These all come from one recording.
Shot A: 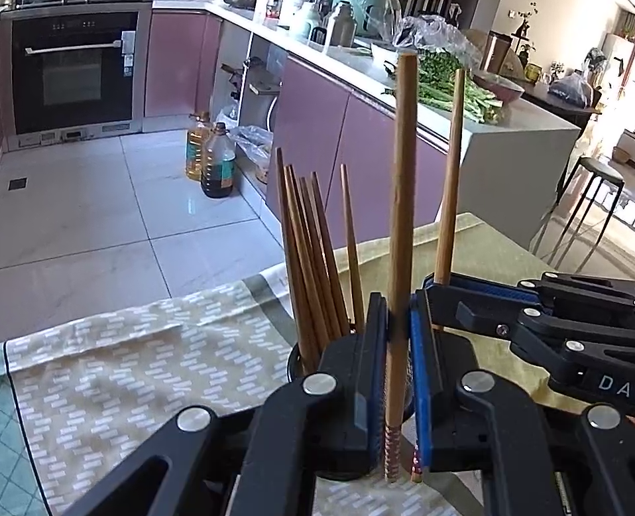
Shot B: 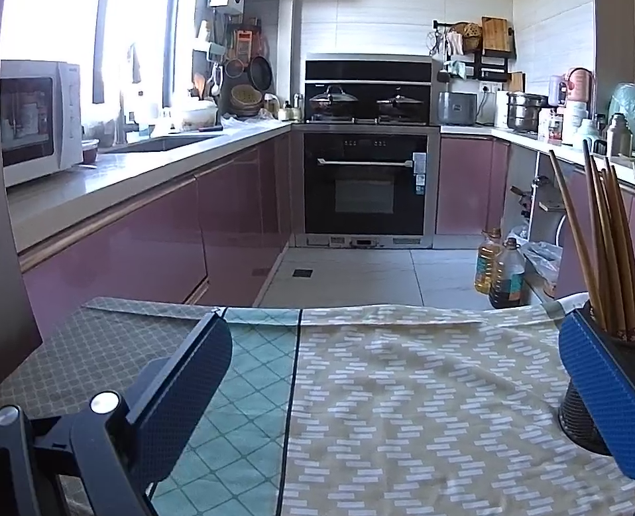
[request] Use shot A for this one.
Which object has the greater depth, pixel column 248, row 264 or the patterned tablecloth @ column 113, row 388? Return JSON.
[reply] {"result": "pixel column 248, row 264"}
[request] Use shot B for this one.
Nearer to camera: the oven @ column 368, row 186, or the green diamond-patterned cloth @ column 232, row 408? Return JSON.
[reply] {"result": "green diamond-patterned cloth"}
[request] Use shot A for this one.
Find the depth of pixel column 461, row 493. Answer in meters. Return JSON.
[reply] {"result_m": 0.28}
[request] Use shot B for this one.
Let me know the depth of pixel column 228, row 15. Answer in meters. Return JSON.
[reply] {"result_m": 2.39}
